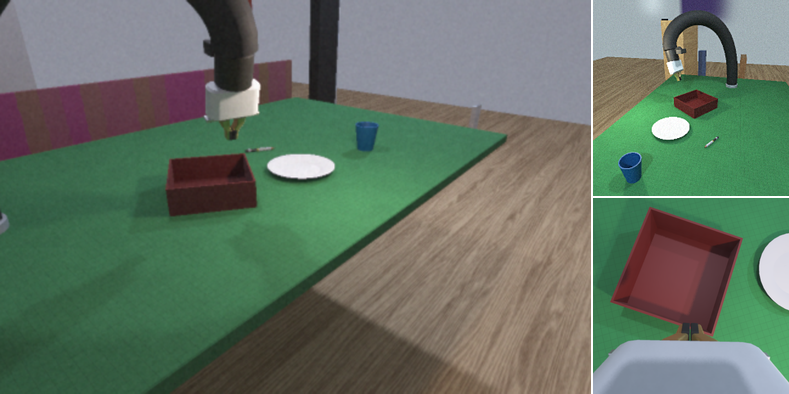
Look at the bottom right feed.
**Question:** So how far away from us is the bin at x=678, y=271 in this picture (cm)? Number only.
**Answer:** 30.9

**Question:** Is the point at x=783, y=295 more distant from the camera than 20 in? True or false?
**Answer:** false

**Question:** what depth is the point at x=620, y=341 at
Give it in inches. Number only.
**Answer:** 11.4

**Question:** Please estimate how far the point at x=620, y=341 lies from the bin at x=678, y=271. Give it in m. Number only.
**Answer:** 0.185

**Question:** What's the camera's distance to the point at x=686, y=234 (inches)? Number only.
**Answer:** 12.0

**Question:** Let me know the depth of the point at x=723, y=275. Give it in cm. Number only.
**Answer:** 30.9

